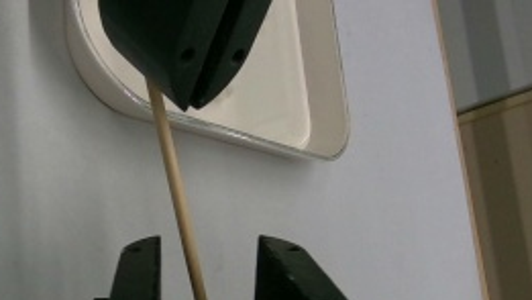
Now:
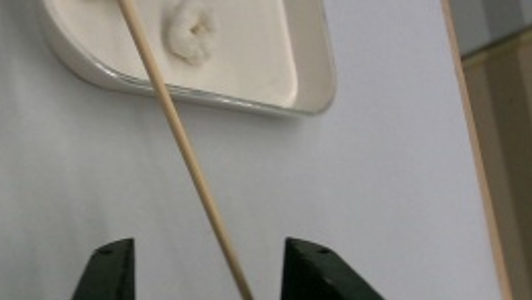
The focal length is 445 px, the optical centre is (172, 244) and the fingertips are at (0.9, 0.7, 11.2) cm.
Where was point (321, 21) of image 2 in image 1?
[338, 72]
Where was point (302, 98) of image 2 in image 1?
[315, 143]
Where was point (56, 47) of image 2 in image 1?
[82, 70]
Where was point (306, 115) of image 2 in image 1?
[318, 158]
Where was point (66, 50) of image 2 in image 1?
[94, 73]
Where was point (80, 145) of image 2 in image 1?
[97, 169]
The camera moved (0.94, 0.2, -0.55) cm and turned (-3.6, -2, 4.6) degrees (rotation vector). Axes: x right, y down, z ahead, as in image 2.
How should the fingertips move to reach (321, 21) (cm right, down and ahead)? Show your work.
In image 1: (338, 72)
Lens distortion: small
Without the rotation = (338, 72) rotated by (3.6, 2, -4.6) degrees = (345, 22)
Shift in x = 345 - 321 = 24 px
Pixels from centre = 345 - 172 = 173 px
Depth = (focal length · move right - pixels from centre · move ahead) / shift = (445 · 0.94 - 173 · (-0.55)) / 24 = (418.3 - (-95.15)) / 24 = 513.45 / 24 = 21.4 cm
Right of the camera = (x - centre x) · depth / focal length = (321 - 172) · 21.4 / 445 = 7.2 cm
Down from the camera = (y - centre y) · depth / focal length = (21 - 244) · 21.4 / 445 = -10.7 cm
From the fingertips = (right, down, depth) - fingertips = (7.2, -10.7, 21.4) - (0.9, 0.7, 11.2) = (6.3, -11.4, 10.2) cm
Would the fingertips close on that exact spot? no
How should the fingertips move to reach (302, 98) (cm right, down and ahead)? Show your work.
In image 1: (315, 143)
Lens distortion: small
Without the rotation = (315, 143) rotated by (3.6, 2, -4.6) degrees = (325, 100)
Shift in x = 325 - 302 = 23 px
Pixels from centre = 325 - 172 = 153 px
Depth = (focal length · move right - pixels from centre · move ahead) / shift = (445 · 0.94 - 153 · (-0.55)) / 23 = (418.3 - (-84.15)) / 23 = 502.45 / 23 = 21.8 cm
Right of the camera = (x - centre x) · depth / focal length = (302 - 172) · 21.8 / 445 = 6.4 cm
Down from the camera = (y - centre y) · depth / focal length = (98 - 244) · 21.8 / 445 = -7.2 cm
From the fingertips = (right, down, depth) - fingertips = (6.4, -7.2, 21.8) - (0.9, 0.7, 11.2) = (5.5, -7.9, 10.6) cm
Would the fingertips close on that exact spot? no
